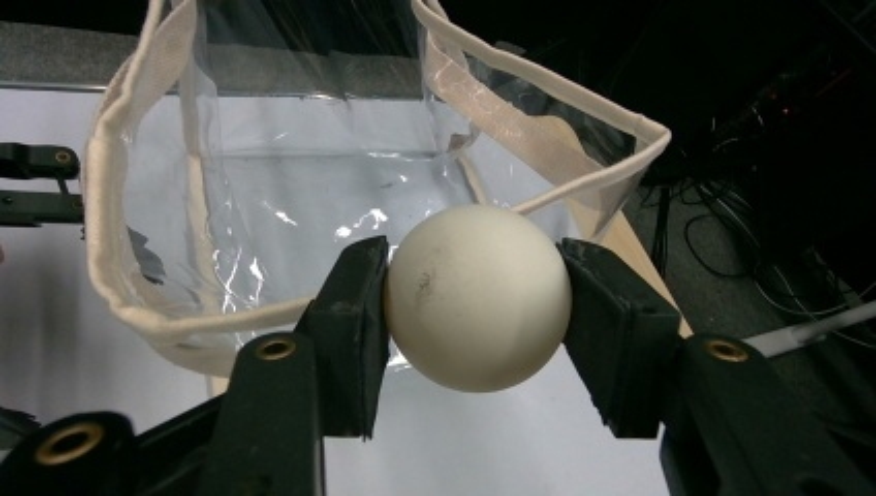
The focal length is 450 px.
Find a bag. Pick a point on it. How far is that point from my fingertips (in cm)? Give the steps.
Where the fingertips would meet: pixel (472, 273), depth ≈ 11.2 cm
Bag: pixel (308, 120), depth ≈ 41.0 cm
Forward = object depth - fingertip depth = 41.0 - 11.2 = 29.8 cm
Right of the fingertips ≈ -12.6 cm
Down from the fingertips ≈ -12.2 cm
Straight-line distance = sqrt(forward^2 + right^2 + down^2) = sqrt(29.8^2 + (-12.6)^2 + (-12.2)^2) = 34.6 cm
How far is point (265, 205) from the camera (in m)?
0.355
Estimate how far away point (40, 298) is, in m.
0.274
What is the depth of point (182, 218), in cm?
32.8
